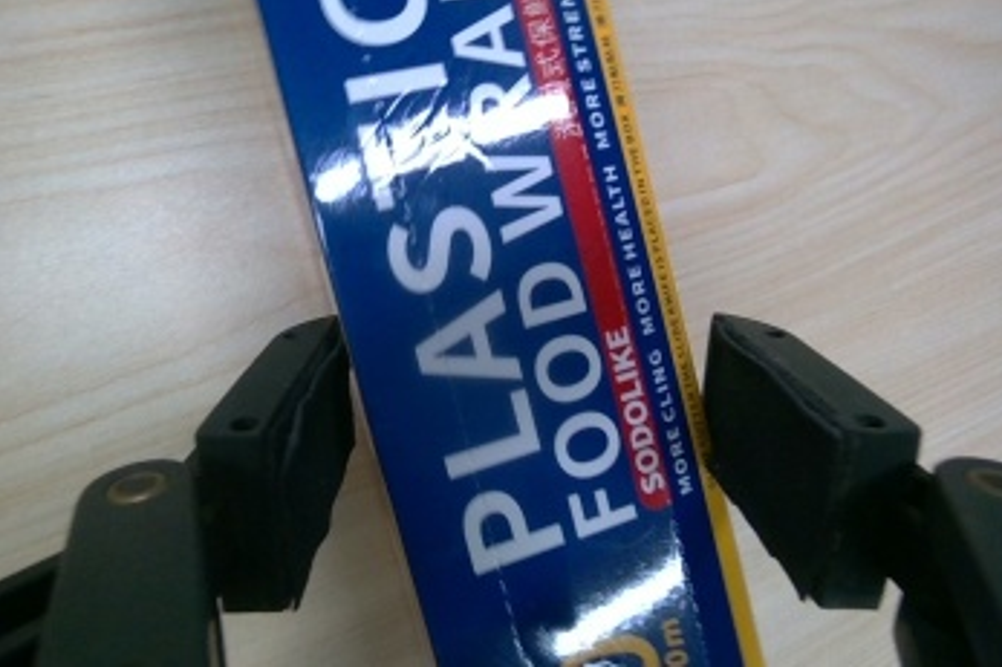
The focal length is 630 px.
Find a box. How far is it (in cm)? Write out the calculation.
Position in the image: (460, 111)
Edge pixels: (353, 357), (672, 277)
Span in pixels = √((672 − 353)² + (357 − 277)²) = 329 px
Actual span ≈ 4.7 cm
Distance from the camera = focal length × actual span ÷ span in pixels = 630 × 4.7 ÷ 329 = 9.0 cm
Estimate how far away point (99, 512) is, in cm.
6.2
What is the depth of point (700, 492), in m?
0.09
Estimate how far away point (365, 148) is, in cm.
8.3
